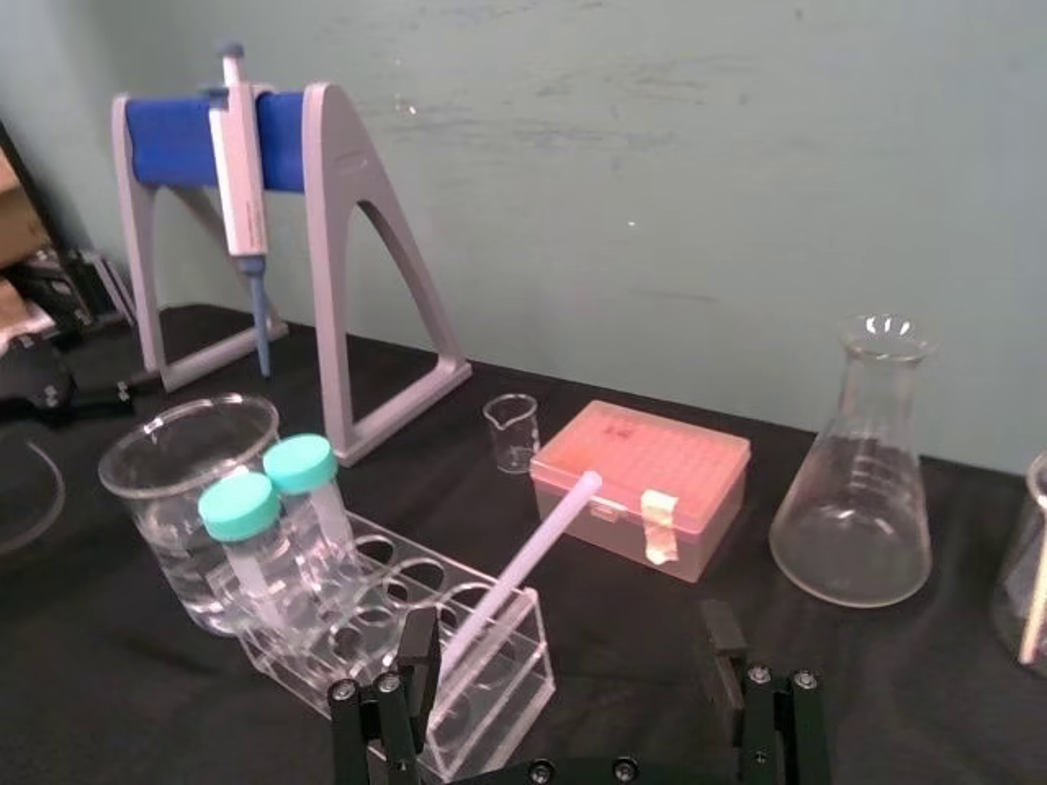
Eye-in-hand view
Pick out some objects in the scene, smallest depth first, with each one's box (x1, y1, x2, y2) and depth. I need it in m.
1. clear tube with teal cap: [198, 473, 316, 630]; 0.290 m
2. clear tube with teal cap: [263, 433, 355, 571]; 0.314 m
3. clear plastic tube rack: [211, 514, 555, 782]; 0.328 m
4. glass erlenmeyer flask: [769, 314, 934, 607]; 0.341 m
5. pink pipette tip box: [530, 401, 749, 582]; 0.373 m
6. small glass beaker: [98, 394, 278, 635]; 0.383 m
7. white micropipette: [204, 44, 272, 378]; 0.453 m
8. blue gray pipette stand: [113, 46, 471, 464]; 0.461 m
9. small glass beaker: [483, 392, 540, 474]; 0.493 m

